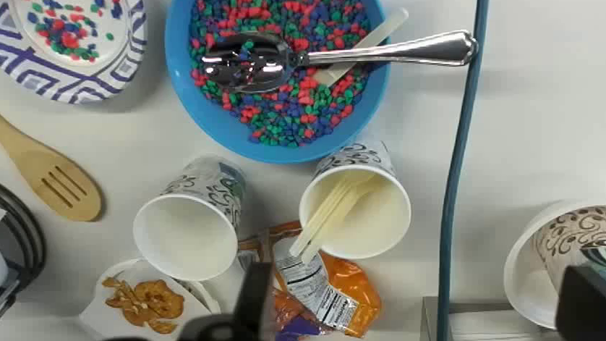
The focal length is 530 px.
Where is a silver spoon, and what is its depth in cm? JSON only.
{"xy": [250, 61], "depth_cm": 42.0}
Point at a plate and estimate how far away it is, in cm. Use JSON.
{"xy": [74, 58], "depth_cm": 46.9}
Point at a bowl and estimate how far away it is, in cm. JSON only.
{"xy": [221, 127], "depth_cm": 45.8}
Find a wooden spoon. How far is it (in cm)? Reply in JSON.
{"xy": [58, 179], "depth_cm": 55.6}
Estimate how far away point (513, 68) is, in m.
0.465
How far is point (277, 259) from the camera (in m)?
0.533
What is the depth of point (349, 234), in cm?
45.2
